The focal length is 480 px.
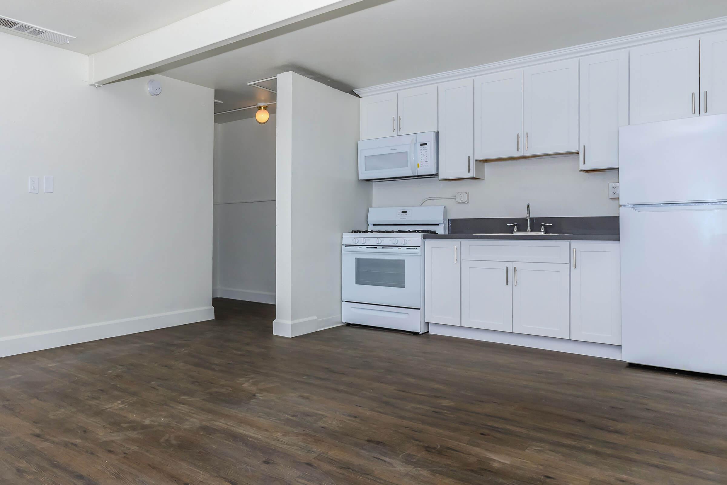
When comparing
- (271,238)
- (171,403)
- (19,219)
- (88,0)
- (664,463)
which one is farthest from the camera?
(271,238)

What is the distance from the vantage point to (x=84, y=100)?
153 inches

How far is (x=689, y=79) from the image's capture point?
3.26m

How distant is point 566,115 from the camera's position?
3.75 meters

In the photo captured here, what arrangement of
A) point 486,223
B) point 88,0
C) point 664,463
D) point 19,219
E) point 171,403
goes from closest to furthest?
point 664,463, point 171,403, point 88,0, point 19,219, point 486,223

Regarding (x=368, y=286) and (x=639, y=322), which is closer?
(x=639, y=322)

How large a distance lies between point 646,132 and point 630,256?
81cm

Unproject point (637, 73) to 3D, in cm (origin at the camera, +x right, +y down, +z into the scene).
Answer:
(198, -122, 344)

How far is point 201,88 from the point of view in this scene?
15.7 ft

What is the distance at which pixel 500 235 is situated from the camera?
147 inches

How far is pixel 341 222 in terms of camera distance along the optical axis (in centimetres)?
466

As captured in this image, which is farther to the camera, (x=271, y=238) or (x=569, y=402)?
(x=271, y=238)

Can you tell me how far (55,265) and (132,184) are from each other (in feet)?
3.05

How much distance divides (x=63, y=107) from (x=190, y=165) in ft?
3.90

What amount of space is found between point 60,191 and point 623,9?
4.22m

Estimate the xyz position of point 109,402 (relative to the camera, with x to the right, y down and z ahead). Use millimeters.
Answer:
(-1311, 825, 2459)

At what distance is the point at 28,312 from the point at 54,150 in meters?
1.24

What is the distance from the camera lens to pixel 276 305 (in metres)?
4.46

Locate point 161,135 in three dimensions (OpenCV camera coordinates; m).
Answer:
(-1.88, -1.00, 4.45)

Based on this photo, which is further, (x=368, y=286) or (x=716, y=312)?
(x=368, y=286)

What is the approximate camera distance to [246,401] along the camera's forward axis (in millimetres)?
2473

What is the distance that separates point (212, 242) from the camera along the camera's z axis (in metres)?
5.52

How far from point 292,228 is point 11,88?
2.27m
